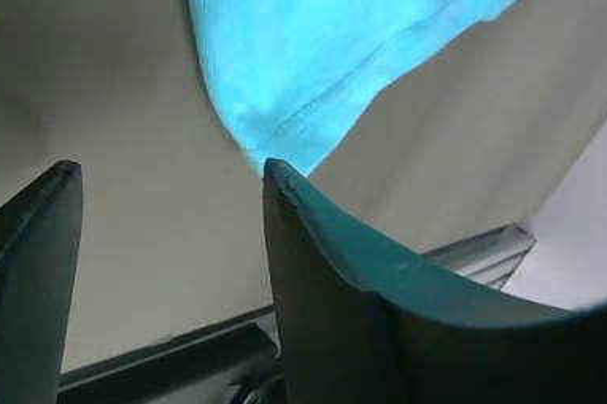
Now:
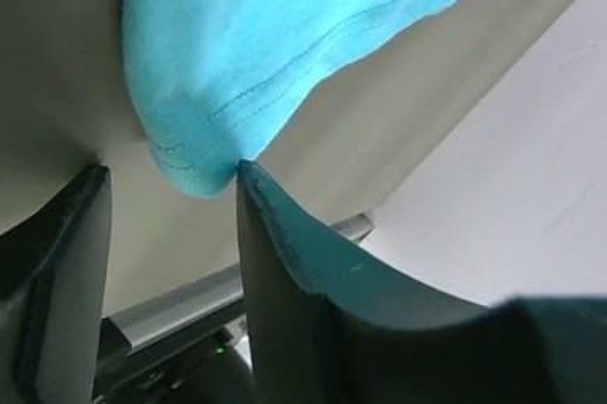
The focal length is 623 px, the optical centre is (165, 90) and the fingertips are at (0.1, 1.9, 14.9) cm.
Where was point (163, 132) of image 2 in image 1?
[244, 139]
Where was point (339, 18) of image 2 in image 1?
[384, 36]
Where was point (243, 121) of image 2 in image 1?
[312, 126]
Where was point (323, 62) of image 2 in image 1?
[379, 73]
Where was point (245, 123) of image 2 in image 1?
[313, 127]
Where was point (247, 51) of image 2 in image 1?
[304, 72]
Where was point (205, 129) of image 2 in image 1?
[279, 134]
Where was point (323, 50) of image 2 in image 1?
[376, 63]
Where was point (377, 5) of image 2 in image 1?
[418, 21]
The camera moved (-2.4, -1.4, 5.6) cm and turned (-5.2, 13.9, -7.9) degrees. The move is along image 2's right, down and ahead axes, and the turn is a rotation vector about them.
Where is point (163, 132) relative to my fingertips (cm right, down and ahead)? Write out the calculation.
Same point in image 1: (244, 139)
Lens distortion: small
Corrected for the turn = (244, 139) rotated by (5.2, -13.9, 7.9) degrees = (89, 82)
Disparity in x = 89 − 163 = -74 px
Pixels from centre = 89 − 165 = -76 px
Depth = (focal length × move right − pixels from centre × move ahead) ÷ disparity = (623 × (-2.4) − (-76) × 5.6) ÷ (-74) = (-1495.2 − (-425.6)) ÷ (-74) = -1069.6 ÷ (-74) = 14.5 cm
Right of the camera = (x − centre x) × depth ÷ focal length = (163 − 165) × 14.5 ÷ 623 = 0.0 cm
Down from the camera = (y − centre y) × depth ÷ focal length = (132 − 90) × 14.5 ÷ 623 = 1.0 cm
From the fingertips = (right, down, depth) − fingertips = (0.0, 1.0, 14.5) − (0.1, 1.9, 14.9) = (-0.1, -0.9, -0.4) cm
Between the fingers? yes
